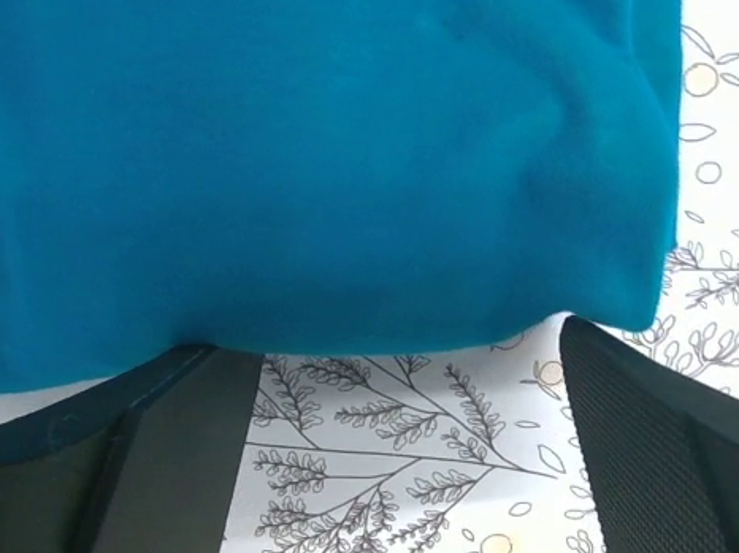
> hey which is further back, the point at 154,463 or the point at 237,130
The point at 237,130.
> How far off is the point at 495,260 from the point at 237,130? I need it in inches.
2.5 in.
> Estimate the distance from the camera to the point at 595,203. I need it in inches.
5.3 in.
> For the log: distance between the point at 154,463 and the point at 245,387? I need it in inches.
1.8 in.
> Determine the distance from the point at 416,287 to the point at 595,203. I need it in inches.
1.8 in.
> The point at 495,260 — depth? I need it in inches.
5.6 in.
